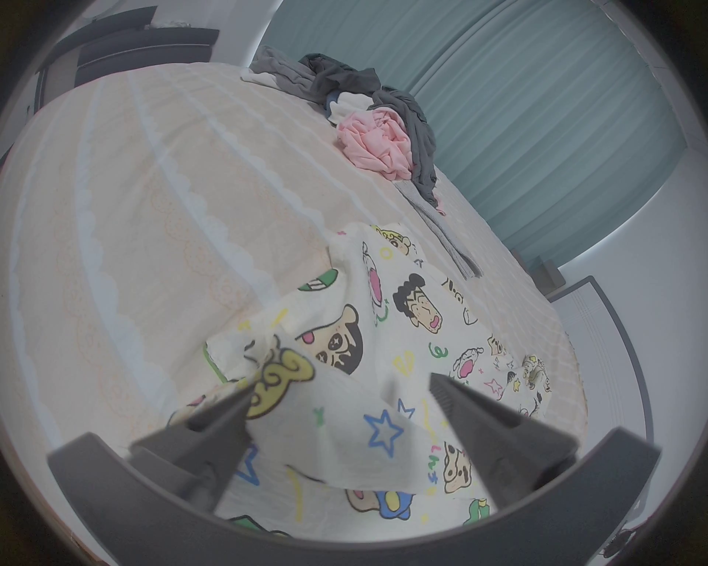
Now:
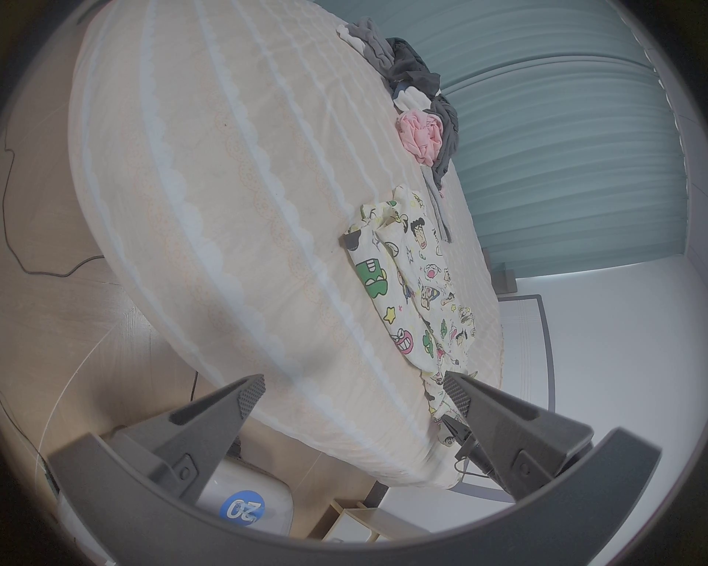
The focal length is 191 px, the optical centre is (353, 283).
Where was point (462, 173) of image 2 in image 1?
[460, 178]
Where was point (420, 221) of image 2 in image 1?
[415, 281]
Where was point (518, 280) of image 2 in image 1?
[561, 269]
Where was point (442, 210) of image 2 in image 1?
[450, 234]
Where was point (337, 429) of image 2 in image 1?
out of view
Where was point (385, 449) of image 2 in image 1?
out of view
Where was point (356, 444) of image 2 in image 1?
out of view
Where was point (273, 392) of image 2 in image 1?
out of view
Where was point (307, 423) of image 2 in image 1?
out of view
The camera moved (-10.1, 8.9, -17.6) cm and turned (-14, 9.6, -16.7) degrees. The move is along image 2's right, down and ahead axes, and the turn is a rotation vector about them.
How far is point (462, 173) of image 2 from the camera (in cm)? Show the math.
In image 1: (460, 178)
Lens distortion: too large to triangulate
Estimated depth ≈ 127.0 cm
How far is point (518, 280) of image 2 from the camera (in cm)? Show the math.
In image 1: (561, 269)
Lens distortion: too large to triangulate
Estimated depth ≈ 150.6 cm
